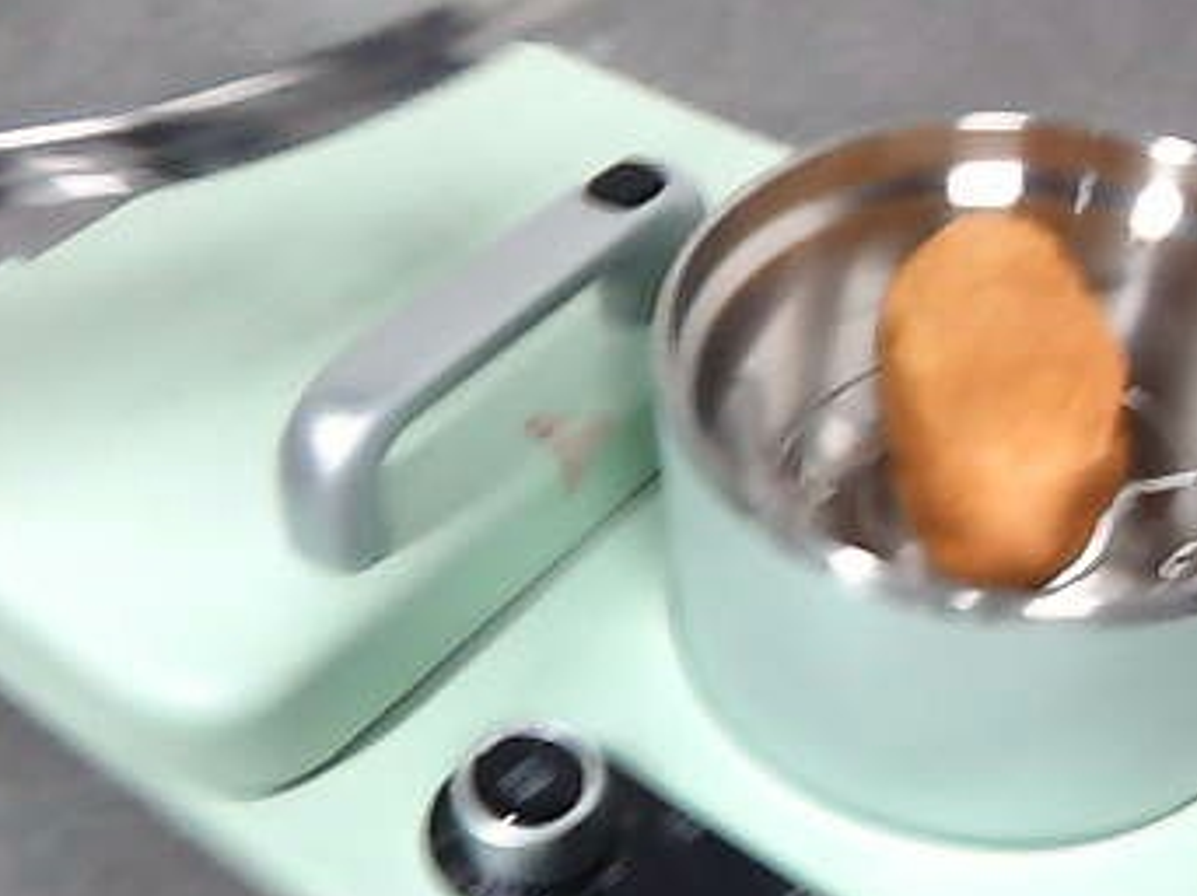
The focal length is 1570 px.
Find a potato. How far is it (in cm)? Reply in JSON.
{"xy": [1006, 390], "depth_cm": 33.4}
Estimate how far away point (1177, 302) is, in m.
0.375
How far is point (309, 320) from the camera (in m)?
0.420
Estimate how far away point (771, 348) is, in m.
0.366
